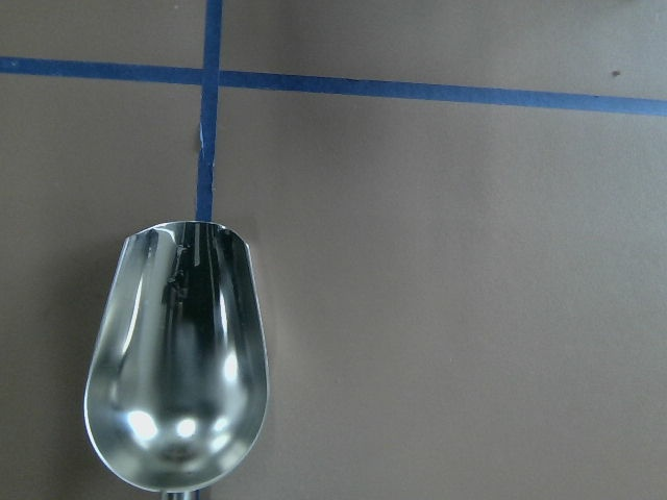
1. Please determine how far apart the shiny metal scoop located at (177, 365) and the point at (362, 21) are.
Roughly 238 mm.
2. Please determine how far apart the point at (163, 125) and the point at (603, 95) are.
Roughly 285 mm.
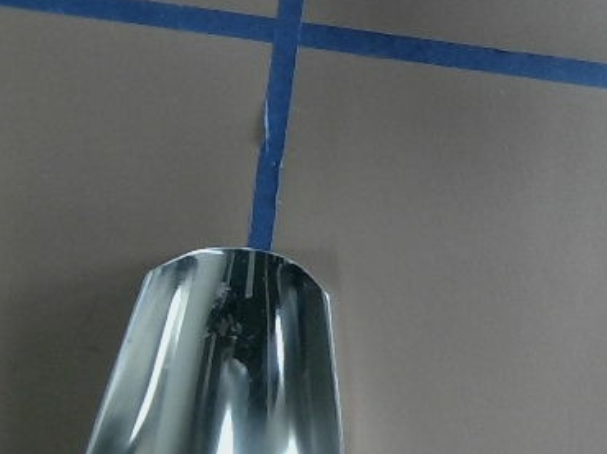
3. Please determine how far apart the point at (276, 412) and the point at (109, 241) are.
Roughly 98 mm.
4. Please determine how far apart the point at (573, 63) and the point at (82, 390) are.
Roughly 243 mm.
